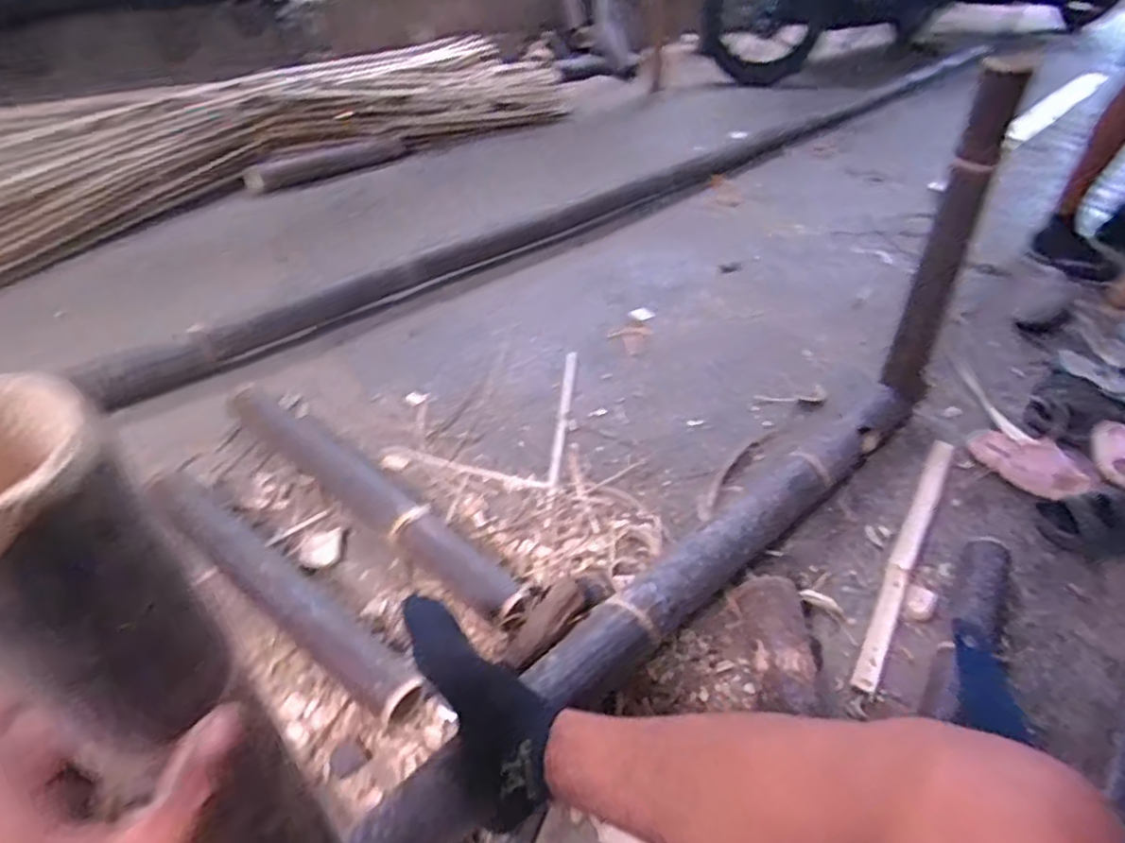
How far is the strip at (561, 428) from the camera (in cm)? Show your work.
Edge pixels: (573, 351), (551, 488)
Real size ≈ 25.1 cm
Size in pixels = √((573 − 551)² + (488 − 351)²) = 139 px
Focal length ≈ 670 px
Distance from the camera = focal length × real size / size in pixels = 670 × 25.1 / 139 = 121.0 cm
